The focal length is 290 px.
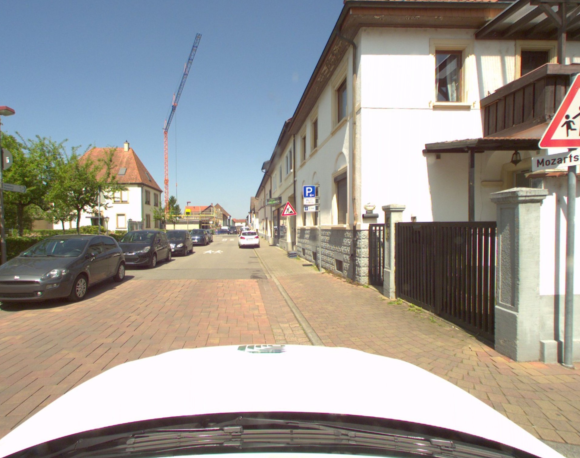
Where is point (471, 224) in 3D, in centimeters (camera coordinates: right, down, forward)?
(246, -6, 434)

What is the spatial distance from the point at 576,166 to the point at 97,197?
1581 centimetres

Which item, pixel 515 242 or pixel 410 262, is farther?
pixel 410 262

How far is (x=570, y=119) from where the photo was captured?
340cm

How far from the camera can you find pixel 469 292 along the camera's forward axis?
173 inches

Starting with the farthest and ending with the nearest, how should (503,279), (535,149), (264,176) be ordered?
(264,176) → (503,279) → (535,149)

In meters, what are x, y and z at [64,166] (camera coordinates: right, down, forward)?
(-9.07, -2.47, 10.85)

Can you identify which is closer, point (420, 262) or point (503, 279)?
point (503, 279)

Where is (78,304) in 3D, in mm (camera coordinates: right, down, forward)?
(-4577, 1607, 5809)

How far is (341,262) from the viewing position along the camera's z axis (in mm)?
9499

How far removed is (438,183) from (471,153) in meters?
1.53

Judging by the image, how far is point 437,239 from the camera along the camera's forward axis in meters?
5.02

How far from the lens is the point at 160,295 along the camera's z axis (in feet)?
22.3

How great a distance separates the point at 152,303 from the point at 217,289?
1.97 meters

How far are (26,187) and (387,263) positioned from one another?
10.3m

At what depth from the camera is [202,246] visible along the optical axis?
28306 millimetres

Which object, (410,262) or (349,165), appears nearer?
(410,262)

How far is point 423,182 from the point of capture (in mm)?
7984

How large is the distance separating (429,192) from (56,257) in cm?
921

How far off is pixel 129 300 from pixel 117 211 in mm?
37114

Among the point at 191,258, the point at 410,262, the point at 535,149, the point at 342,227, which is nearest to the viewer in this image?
the point at 535,149

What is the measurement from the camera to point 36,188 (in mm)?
8377

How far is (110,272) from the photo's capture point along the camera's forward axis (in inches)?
313
